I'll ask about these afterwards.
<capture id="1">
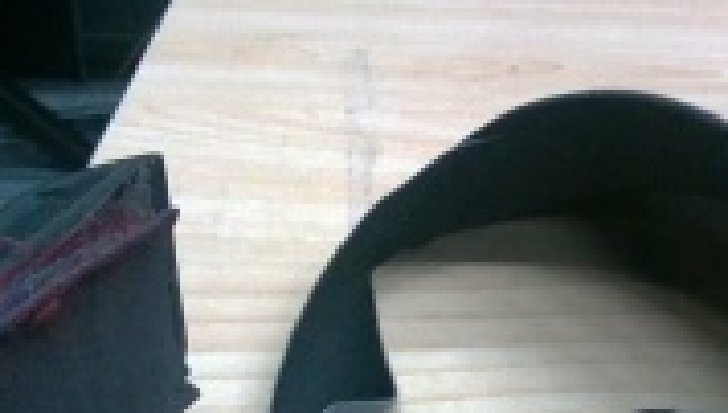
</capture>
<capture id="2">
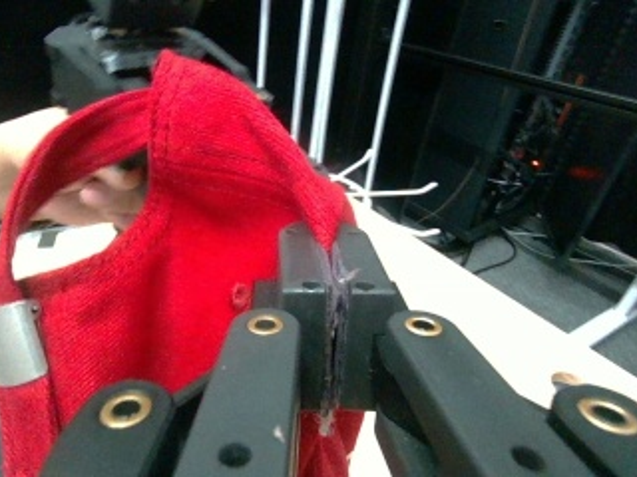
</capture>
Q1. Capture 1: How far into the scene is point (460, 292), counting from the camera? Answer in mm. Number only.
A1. 236

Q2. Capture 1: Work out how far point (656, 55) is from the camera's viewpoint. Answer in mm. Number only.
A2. 380

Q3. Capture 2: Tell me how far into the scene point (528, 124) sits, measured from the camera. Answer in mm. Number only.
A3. 1895

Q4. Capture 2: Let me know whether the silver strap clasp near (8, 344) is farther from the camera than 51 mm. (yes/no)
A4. yes

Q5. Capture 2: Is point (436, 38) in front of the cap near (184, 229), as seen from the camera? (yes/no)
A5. no

